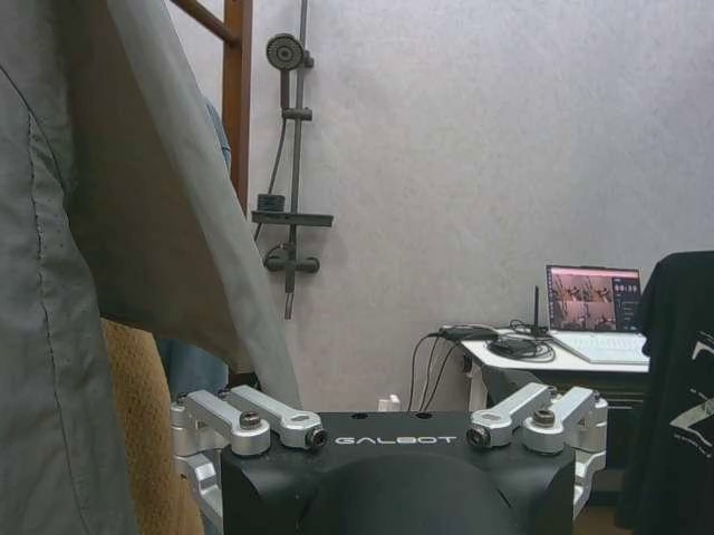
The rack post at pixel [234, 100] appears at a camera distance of seventy-eight centimetres.
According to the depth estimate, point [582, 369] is one hundred twenty-one centimetres from the camera.
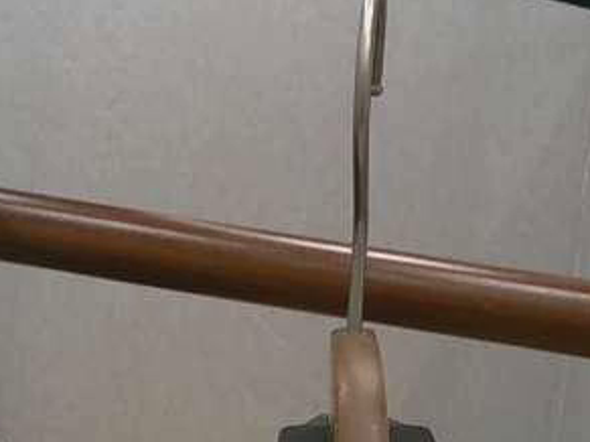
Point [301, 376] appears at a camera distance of one hundred ninety-three centimetres.
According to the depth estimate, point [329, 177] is one hundred ninety-one centimetres from the camera.
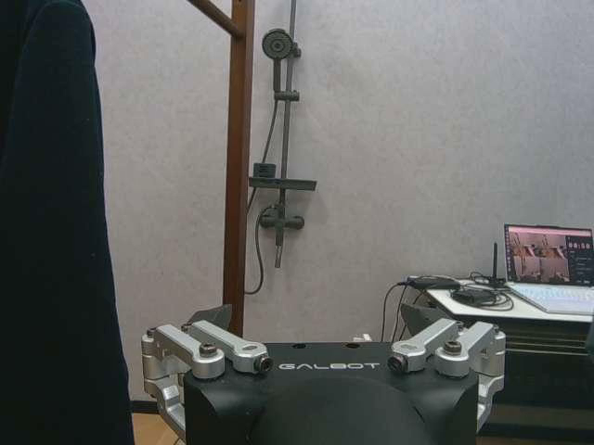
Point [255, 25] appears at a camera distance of one hundred fifty-seven centimetres.
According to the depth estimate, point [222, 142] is one hundred fifty-five centimetres from the camera.
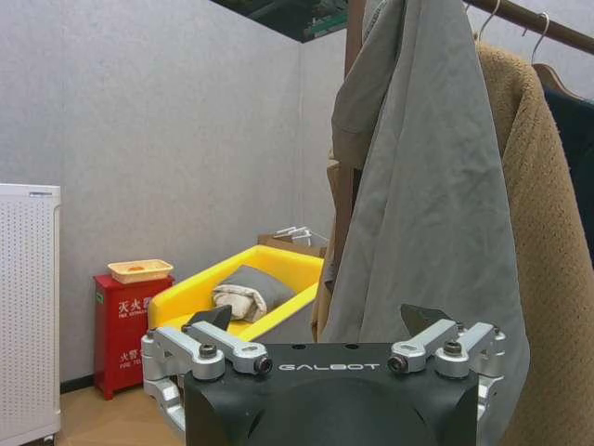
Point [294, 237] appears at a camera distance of two hundred fifty-four centimetres.
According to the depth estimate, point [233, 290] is one hundred eighty-three centimetres from the camera.
